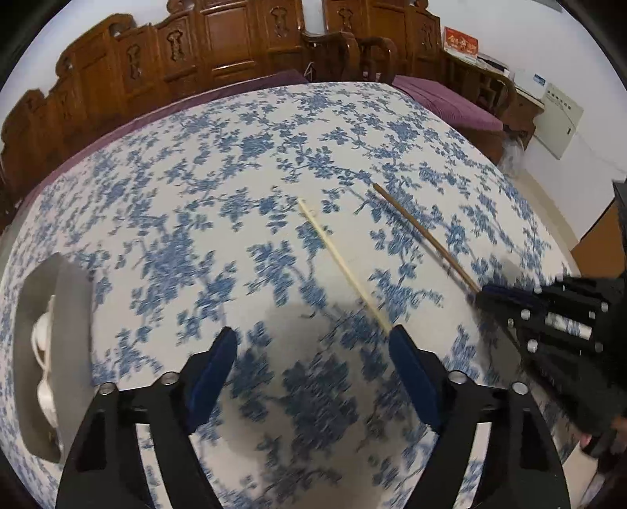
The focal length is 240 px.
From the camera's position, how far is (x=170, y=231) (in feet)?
0.710

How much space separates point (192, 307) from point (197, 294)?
1.2 centimetres

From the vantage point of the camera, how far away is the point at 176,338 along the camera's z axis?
16.1 cm

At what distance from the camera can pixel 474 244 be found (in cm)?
20.6

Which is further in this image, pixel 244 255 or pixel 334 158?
pixel 334 158

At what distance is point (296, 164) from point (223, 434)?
0.907 ft

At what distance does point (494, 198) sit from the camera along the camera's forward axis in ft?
0.811

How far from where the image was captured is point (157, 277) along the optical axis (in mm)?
189

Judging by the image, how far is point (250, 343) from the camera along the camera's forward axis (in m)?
0.161

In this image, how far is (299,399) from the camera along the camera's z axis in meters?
0.141

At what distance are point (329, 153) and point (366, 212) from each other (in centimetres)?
10.9

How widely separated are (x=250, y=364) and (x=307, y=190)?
0.576ft

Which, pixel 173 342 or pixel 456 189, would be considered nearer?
pixel 173 342

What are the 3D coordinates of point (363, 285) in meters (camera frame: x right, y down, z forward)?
(0.039, 0.015, 0.185)

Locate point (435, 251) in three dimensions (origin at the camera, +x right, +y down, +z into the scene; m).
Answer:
(0.112, -0.014, 0.201)

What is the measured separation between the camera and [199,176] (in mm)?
262

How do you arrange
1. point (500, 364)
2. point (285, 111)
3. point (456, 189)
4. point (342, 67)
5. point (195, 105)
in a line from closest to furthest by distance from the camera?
1. point (500, 364)
2. point (456, 189)
3. point (285, 111)
4. point (342, 67)
5. point (195, 105)

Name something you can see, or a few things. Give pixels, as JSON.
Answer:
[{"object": "grey utensil box", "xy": [70, 336]}]
